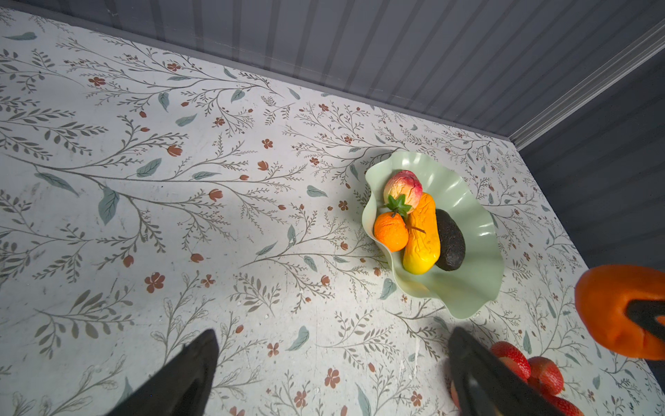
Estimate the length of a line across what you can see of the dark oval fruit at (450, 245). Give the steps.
Real size ≈ 7.7 cm
Opposite edges: (450, 216), (450, 270)
Size in pixels = 270 - 216 = 54 px
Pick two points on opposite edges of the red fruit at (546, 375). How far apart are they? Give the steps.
Real size ≈ 3.4 cm
Opposite edges: (531, 375), (562, 376)
Size in pixels = √((562 - 531)² + (376 - 375)²) = 31 px
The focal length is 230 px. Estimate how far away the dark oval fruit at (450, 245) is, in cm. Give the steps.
Depth = focal length × real size / size in pixels = 230 × 7.7 / 54 = 32.8 cm
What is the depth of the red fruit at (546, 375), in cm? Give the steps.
Depth = focal length × real size / size in pixels = 230 × 3.4 / 31 = 25.2 cm
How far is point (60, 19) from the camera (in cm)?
31.5
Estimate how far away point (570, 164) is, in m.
0.627
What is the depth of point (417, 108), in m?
0.591
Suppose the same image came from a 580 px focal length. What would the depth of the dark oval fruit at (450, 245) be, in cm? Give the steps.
Depth = focal length × real size / size in pixels = 580 × 7.7 / 54 = 82.7 cm
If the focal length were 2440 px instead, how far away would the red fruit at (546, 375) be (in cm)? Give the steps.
Depth = focal length × real size / size in pixels = 2440 × 3.4 / 31 = 267.6 cm
